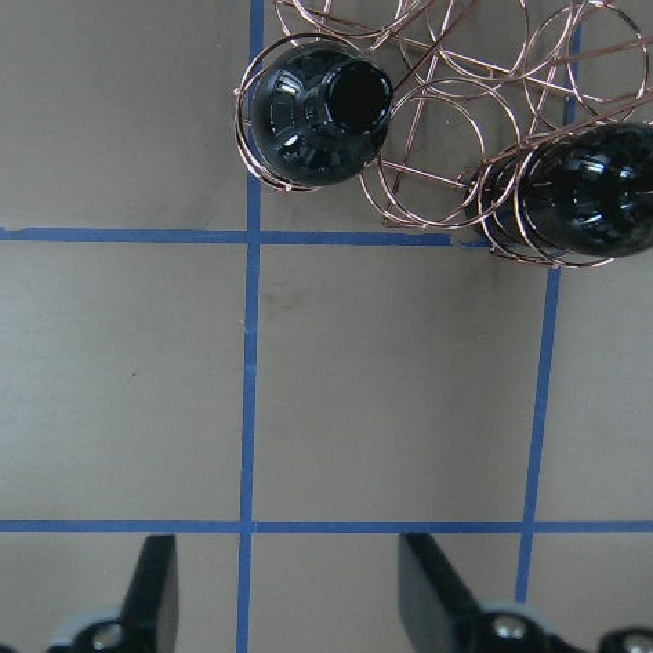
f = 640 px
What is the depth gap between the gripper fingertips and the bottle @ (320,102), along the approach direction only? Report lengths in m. Around 0.095 metres forward.
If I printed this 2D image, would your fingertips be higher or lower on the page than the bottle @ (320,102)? The fingertips are lower in the 2D image.
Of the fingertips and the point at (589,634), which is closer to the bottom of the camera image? The point at (589,634) is nearer the bottom of the camera image than the fingertips.
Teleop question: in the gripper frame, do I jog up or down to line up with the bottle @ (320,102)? Go up.
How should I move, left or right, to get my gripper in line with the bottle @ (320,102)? I'm going with right.
